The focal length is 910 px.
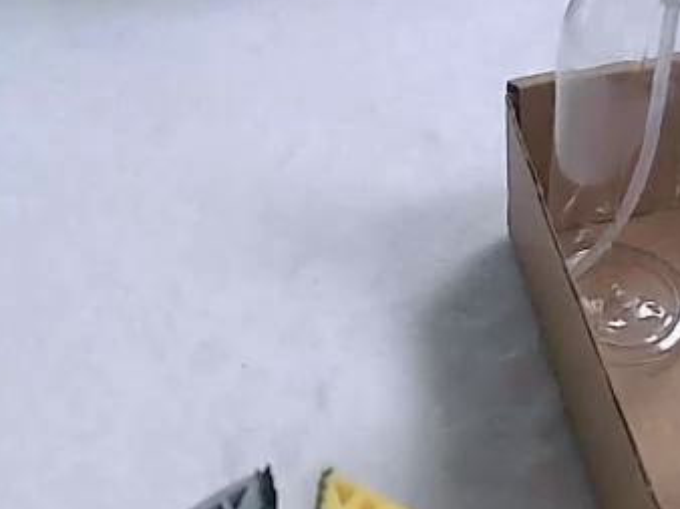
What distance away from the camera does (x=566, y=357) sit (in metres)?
0.203

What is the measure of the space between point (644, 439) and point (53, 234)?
19.0 cm

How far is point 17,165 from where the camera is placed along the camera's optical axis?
12.63 inches

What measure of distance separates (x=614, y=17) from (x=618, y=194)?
0.125 ft

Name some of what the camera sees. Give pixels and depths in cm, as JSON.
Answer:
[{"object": "box wall", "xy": [600, 423], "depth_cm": 17.8}, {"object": "capped bottle", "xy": [654, 99], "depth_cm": 17.6}]

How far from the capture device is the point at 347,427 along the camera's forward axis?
0.740 feet

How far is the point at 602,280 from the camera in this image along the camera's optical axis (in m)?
0.216

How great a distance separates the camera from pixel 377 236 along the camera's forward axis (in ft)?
0.881

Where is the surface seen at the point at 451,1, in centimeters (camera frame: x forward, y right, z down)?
(34.2, 4.1, -9.2)

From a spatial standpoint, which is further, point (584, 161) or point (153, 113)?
point (153, 113)

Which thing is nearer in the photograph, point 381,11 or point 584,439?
point 584,439

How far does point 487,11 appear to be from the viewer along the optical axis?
1.092 feet

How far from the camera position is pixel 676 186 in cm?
18.9

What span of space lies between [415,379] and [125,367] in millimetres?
81

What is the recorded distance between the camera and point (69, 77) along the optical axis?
352 mm

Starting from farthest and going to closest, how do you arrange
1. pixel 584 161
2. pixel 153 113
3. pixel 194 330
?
pixel 153 113, pixel 194 330, pixel 584 161

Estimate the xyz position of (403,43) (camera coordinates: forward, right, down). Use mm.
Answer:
(330, 23, -75)

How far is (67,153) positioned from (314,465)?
0.524 ft
